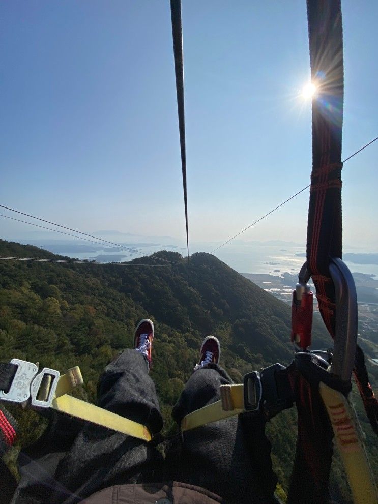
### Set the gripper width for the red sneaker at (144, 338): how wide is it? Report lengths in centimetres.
about 8.2 cm

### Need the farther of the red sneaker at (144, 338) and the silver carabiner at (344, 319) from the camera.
the red sneaker

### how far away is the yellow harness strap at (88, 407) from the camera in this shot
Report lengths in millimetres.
about 394 mm

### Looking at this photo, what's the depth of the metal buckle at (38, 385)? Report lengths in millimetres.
about 348 mm

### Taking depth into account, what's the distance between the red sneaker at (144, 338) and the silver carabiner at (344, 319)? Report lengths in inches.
about 38.4 in

